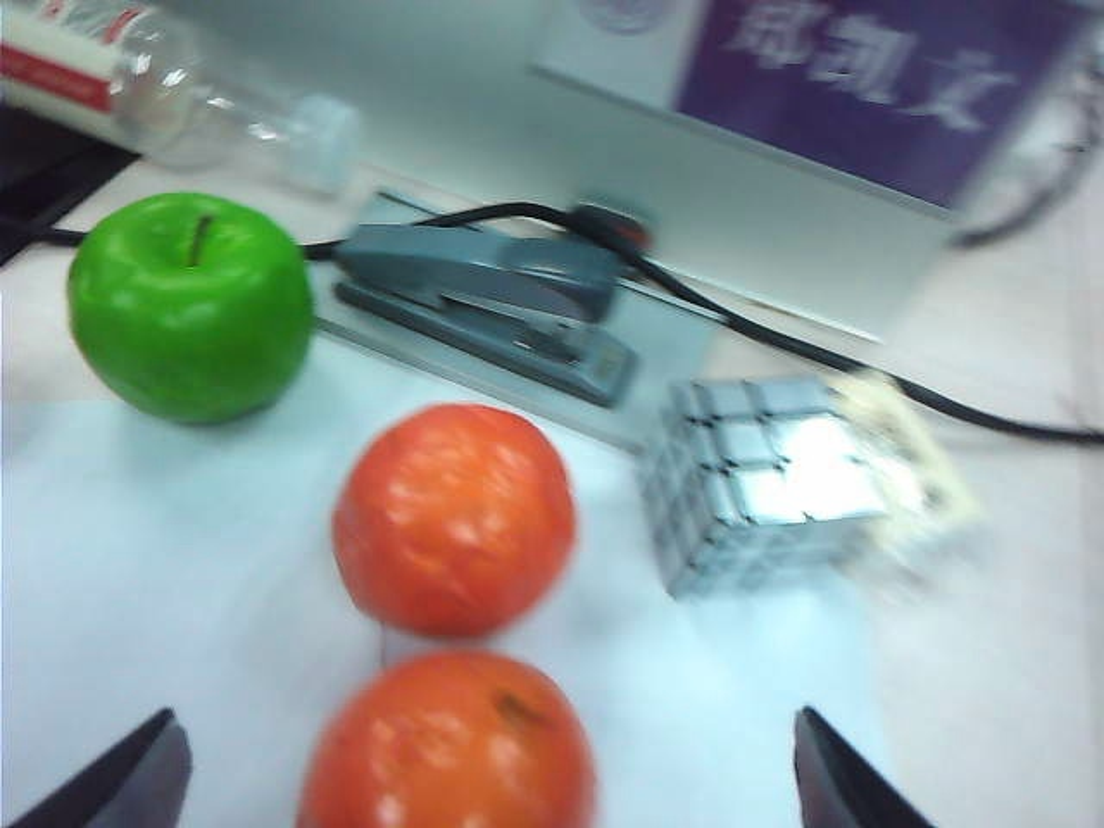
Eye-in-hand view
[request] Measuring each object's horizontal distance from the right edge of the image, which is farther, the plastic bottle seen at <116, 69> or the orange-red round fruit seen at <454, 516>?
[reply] the plastic bottle
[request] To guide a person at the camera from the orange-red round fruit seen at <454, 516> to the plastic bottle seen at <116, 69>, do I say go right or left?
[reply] left
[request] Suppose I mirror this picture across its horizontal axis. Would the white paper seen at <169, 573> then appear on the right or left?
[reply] left
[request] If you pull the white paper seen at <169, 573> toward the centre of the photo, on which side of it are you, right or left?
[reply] right
